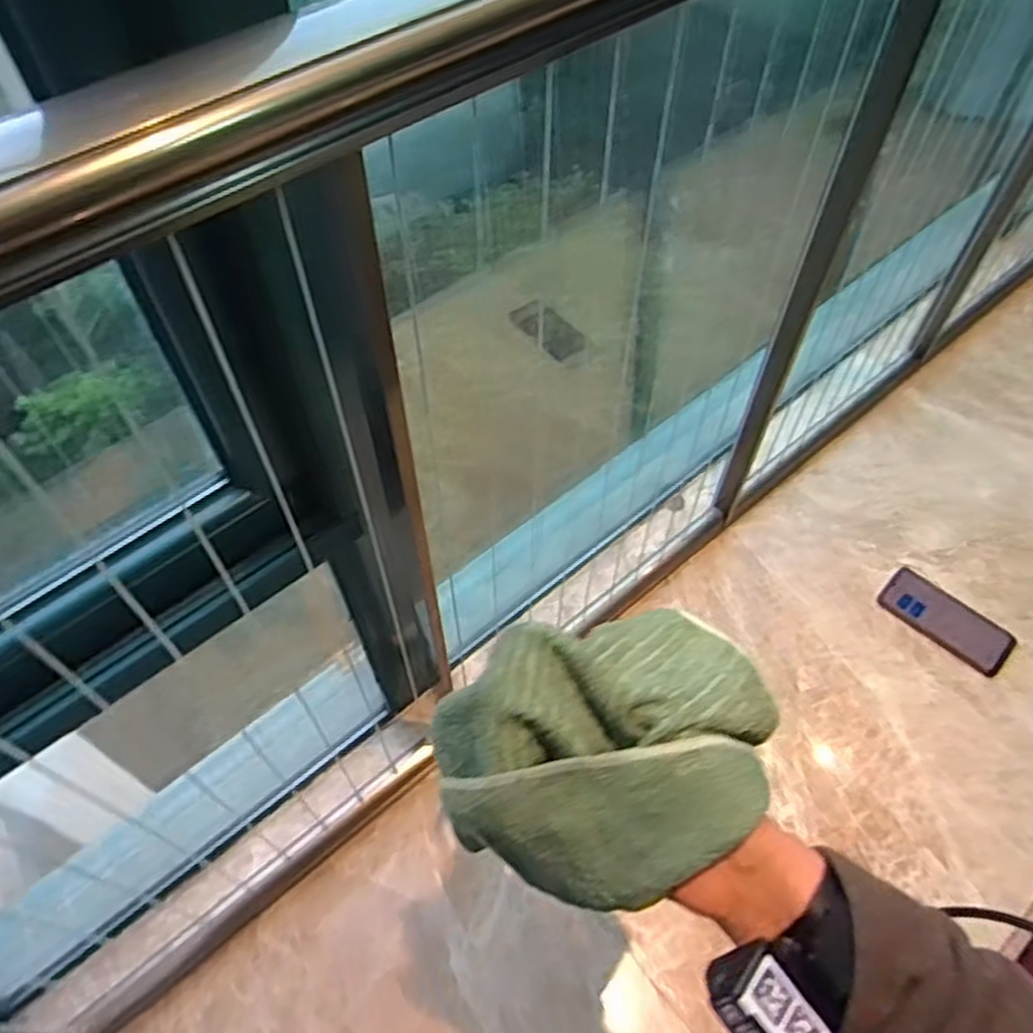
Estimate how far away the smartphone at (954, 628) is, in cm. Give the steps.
Opposite edges: (887, 582), (1007, 661)
True size across the view ≈ 19.8 cm
Size in the image = √((1007 − 887)² + (661 − 582)²) = 144 px
Focal length ≈ 780 px
Depth = focal length × true size / size in the image = 780 × 19.8 / 144 = 107.2 cm
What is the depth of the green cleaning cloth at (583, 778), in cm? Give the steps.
Opposite edges: (431, 724), (778, 724)
True size across the view ≈ 18.5 cm
Size in the image = 778 − 431 = 347 px
Depth = focal length × true size / size in the image = 780 × 18.5 / 347 = 41.6 cm
